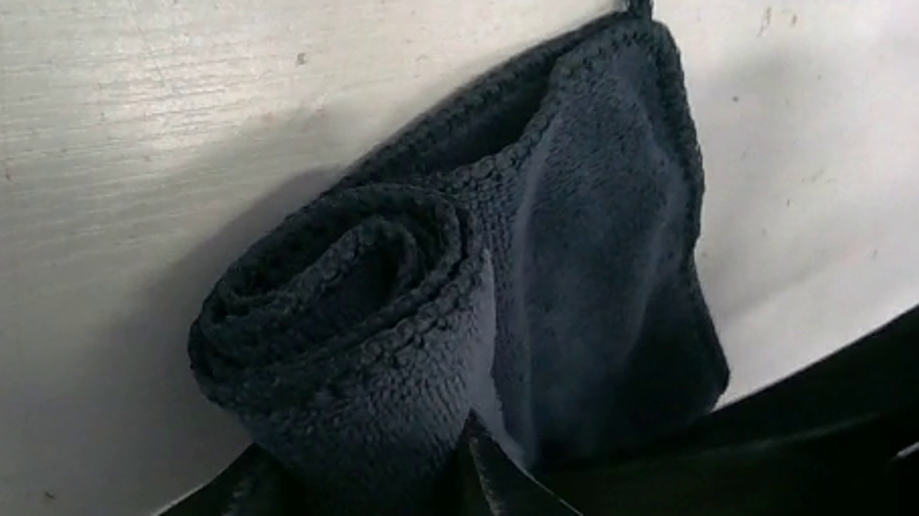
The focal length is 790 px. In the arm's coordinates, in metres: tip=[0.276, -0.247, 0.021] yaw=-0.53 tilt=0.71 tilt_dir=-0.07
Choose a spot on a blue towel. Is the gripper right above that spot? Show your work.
Blue towel: at (397, 310)
Going straight down, the gripper lands at: (343, 383)
Gap right in the image ≈ -0.007 m (as if seen from straight overhead; perspective puts the point's pixel right of the landing spot)
Gap up in the image ≈ 0.034 m
Image right, in the arm's axes = (cos(yaw), sin(yaw)) = (cos(-0.53), sin(-0.53)) = (0.863, -0.506)
Image up, in the arm's axes = (-sin(yaw), cos(yaw)) = (0.506, 0.863)
Move = gap right × image right + gap up × image up = -0.007 × (0.863, -0.506) + 0.034 × (0.506, 0.863) = (0.011, 0.033) m
Goal = tip + move = (0.276, -0.247) + (0.011, 0.033) = (0.287, -0.214) m
Length of the move = √(0.011² + 0.033²) = 0.035 m
Lined up (within 0.02 m)? 0.035 ≥ 0.02, so no
